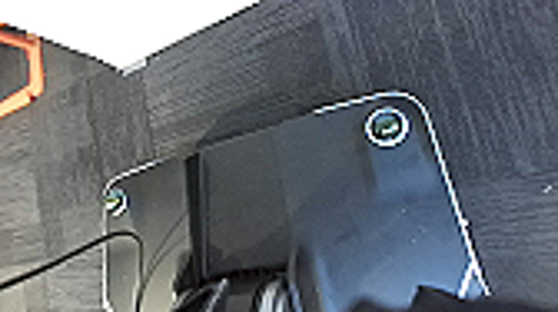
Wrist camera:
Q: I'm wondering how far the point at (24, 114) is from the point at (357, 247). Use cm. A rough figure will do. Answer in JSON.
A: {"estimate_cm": 152}
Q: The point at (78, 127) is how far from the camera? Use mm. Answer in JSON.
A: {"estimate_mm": 1103}
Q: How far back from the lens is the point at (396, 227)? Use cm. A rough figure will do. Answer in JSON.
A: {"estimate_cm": 39}
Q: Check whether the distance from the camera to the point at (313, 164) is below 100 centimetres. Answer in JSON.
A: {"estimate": true}
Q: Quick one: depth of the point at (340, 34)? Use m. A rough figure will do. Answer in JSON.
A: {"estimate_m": 0.73}
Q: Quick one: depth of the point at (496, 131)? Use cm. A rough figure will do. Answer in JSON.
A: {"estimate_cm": 59}
